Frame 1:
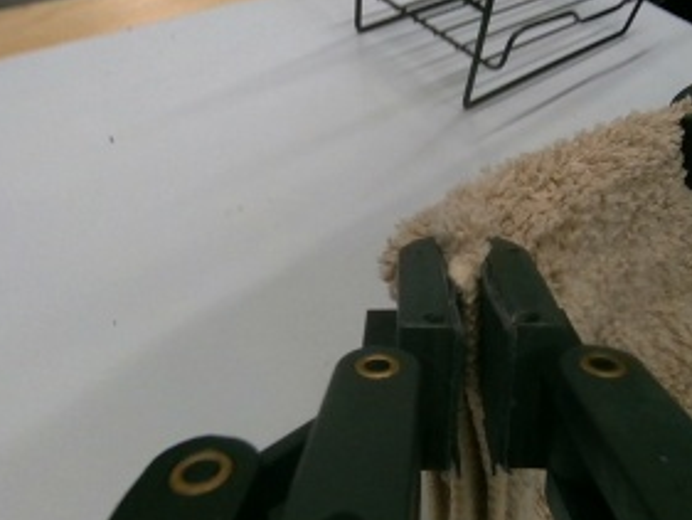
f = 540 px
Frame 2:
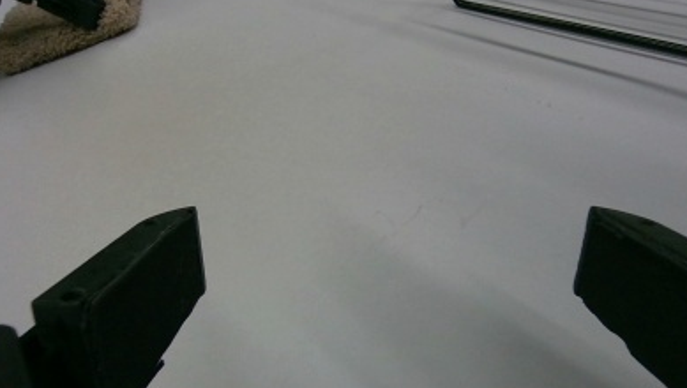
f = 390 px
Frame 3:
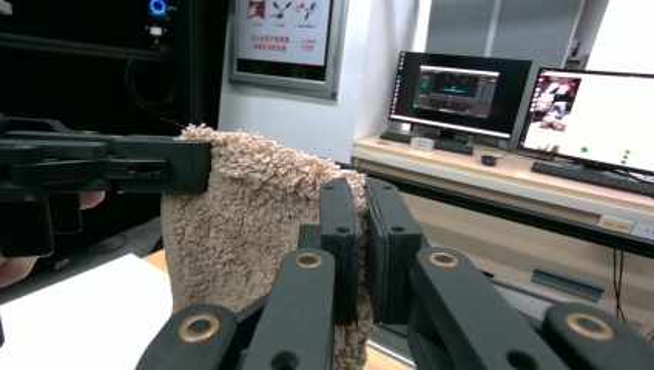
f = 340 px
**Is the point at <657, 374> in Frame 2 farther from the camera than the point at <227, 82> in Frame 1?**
Nope

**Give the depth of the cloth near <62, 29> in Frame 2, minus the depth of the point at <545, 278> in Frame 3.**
-37.3 in

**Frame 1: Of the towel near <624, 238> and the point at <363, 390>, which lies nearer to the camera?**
The point at <363, 390>

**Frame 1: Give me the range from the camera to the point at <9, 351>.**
~8.4 in

